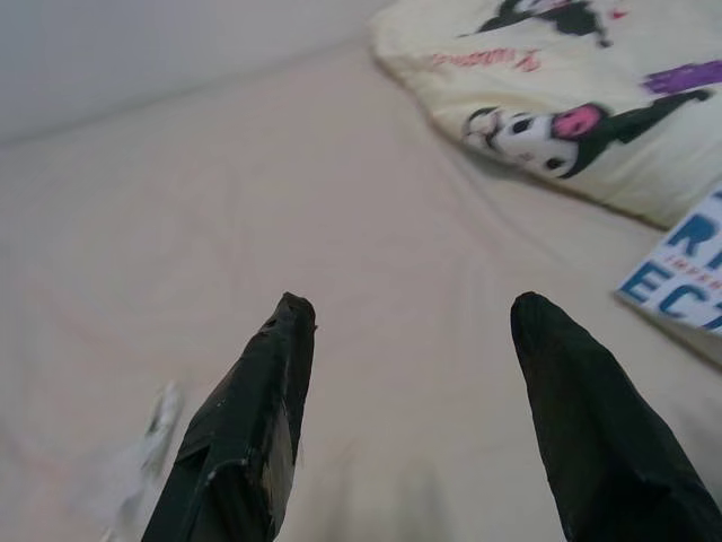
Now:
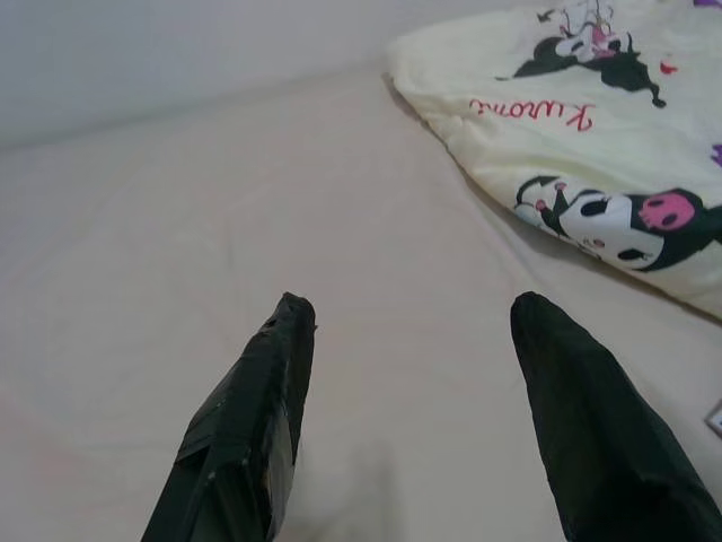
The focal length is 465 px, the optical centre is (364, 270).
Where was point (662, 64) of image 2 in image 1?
[613, 11]
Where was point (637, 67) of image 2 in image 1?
[587, 14]
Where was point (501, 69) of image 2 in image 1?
[465, 27]
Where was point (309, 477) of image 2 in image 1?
hidden
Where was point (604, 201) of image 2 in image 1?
[531, 119]
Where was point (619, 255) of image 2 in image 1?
[545, 165]
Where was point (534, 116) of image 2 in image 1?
[488, 63]
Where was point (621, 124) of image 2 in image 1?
[564, 63]
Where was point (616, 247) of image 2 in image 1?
[542, 158]
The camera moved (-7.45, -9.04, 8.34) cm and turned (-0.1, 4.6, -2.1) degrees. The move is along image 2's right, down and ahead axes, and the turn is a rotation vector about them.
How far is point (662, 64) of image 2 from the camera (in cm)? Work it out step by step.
Same point in image 1: (613, 11)
Lens distortion: small
Without the rotation = (613, 11) rotated by (0.1, -4.6, 2.1) degrees = (576, 28)
Parallax in x = 576 - 662 = -86 px
Pixels from centre = 576 - 364 = 212 px
Depth = (focal length × move right - pixels from centre × move ahead) / parallax = (465 × (-7.45) - 212 × 8.34) / (-86) = (-3464.25 - 1768.08) / (-86) = -5232.33 / (-86) = 60.8 cm
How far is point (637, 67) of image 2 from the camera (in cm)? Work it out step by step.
Same point in image 1: (587, 14)
Lens distortion: small
Without the rotation = (587, 14) rotated by (0.1, -4.6, 2.1) degrees = (552, 29)
Parallax in x = 552 - 637 = -85 px
Pixels from centre = 552 - 364 = 188 px
Depth = (focal length × move right - pixels from centre × move ahead) / parallax = (465 × (-7.45) - 188 × 8.34) / (-85) = (-3464.25 - 1567.92) / (-85) = -5032.17 / (-85) = 59.2 cm
